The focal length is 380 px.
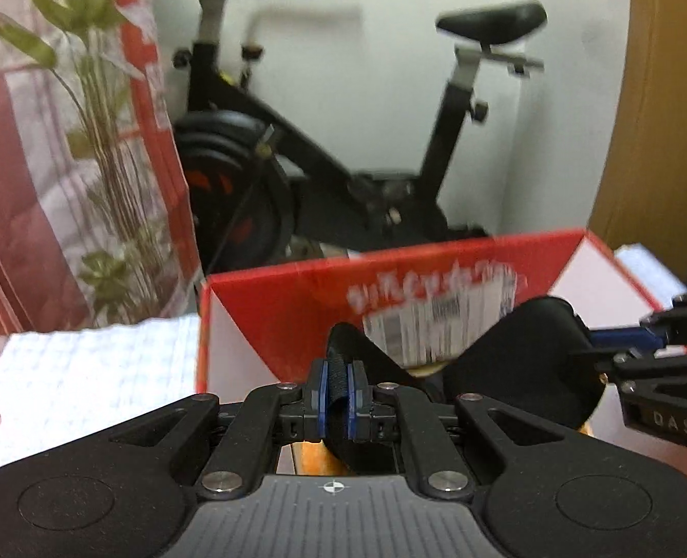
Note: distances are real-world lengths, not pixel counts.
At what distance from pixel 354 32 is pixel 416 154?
1.371 feet

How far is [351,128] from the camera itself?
3.554 feet

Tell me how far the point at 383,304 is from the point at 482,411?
187 millimetres

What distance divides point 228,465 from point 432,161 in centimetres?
87.0

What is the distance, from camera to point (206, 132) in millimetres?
825

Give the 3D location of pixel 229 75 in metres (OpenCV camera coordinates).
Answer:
(-0.265, -0.479, 0.782)

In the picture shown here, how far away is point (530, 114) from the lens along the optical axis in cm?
92.7

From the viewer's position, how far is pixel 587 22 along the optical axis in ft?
1.844

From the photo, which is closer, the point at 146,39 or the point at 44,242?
the point at 44,242

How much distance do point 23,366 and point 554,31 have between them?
1216mm

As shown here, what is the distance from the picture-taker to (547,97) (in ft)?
2.657

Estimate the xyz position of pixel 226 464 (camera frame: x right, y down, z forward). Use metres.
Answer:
(-0.022, 0.035, 0.064)

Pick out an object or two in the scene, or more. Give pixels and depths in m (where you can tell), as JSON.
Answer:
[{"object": "green plant", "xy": [102, 135], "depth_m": 0.524}, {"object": "wooden panel", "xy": [677, 84]}, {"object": "open red cardboard box", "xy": [292, 320], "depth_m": 0.264}, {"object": "black exercise bike", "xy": [303, 147], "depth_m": 0.868}, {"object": "black padded eye mask", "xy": [513, 366], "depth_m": 0.196}, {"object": "white checked cloth", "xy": [87, 377], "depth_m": 0.320}]

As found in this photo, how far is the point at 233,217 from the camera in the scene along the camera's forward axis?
0.964 metres

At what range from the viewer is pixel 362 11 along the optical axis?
872 millimetres

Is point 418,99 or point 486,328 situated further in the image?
point 418,99

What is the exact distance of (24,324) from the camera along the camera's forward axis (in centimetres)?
39.7
